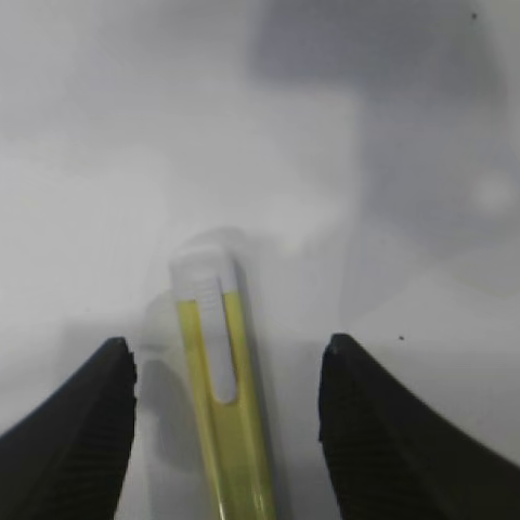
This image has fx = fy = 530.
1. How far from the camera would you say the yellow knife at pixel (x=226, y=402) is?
5.0 inches
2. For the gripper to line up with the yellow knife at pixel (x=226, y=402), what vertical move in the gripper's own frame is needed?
down by 0.6 inches
